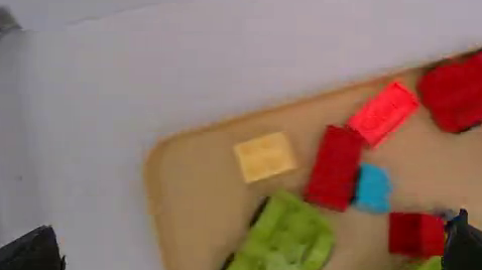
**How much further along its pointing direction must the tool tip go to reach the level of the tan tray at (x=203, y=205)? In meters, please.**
0.174 m

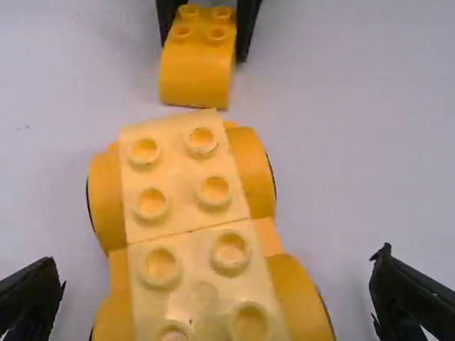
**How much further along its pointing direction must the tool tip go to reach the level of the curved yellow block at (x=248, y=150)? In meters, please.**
0.023 m

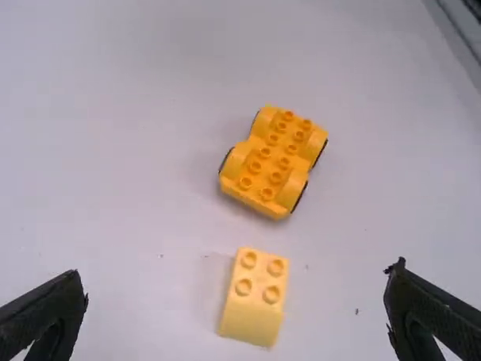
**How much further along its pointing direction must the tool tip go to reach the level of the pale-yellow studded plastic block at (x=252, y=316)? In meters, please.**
0.048 m

